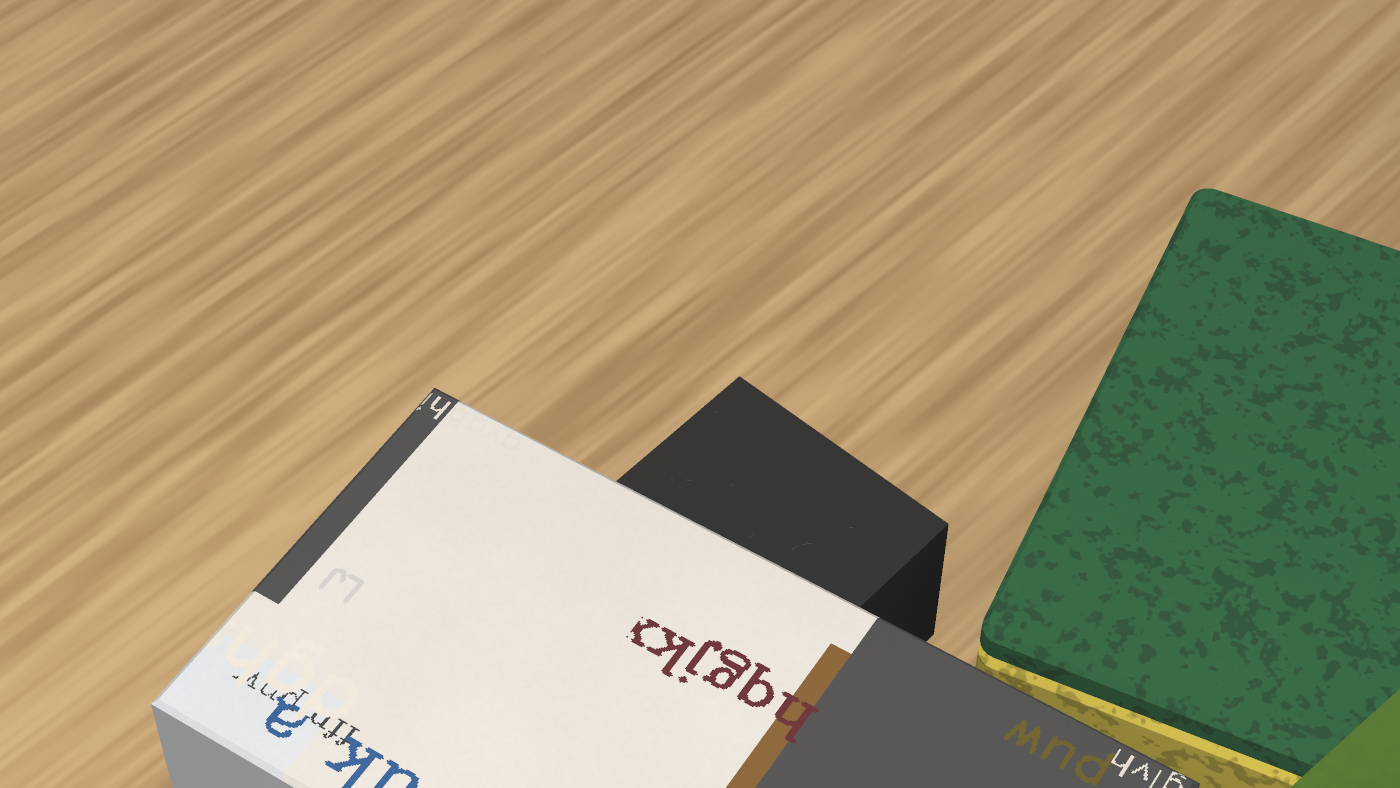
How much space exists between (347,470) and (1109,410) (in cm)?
13.6

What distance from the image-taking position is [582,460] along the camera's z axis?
50.4cm

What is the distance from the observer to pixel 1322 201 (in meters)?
0.546

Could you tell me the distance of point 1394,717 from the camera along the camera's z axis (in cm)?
27.2

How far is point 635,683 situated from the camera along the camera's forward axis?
1.271 ft

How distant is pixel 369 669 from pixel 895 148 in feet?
0.670

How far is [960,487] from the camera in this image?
50.2 centimetres

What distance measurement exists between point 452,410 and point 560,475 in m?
0.020

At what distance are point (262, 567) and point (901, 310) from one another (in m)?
0.128

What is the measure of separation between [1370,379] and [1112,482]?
50 mm

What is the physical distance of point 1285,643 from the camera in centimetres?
43.7

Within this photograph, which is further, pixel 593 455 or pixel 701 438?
pixel 593 455

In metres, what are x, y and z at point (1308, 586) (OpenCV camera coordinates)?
(0.095, 0.030, 0.444)

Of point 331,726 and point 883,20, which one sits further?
point 883,20

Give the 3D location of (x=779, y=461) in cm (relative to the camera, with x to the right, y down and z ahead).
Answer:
(1.3, 1.1, 46.5)

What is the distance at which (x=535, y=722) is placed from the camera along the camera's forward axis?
383mm

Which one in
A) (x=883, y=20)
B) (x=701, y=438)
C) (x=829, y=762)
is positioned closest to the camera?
(x=829, y=762)

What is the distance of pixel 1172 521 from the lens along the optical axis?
0.451m

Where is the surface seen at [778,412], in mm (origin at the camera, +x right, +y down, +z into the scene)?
(13, 3, 471)

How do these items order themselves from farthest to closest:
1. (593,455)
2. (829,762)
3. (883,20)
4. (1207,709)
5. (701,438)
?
(883,20) → (593,455) → (701,438) → (1207,709) → (829,762)

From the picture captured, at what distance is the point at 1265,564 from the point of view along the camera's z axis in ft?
1.464

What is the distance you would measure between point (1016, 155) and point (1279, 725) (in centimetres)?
16.0

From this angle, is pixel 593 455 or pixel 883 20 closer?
pixel 593 455
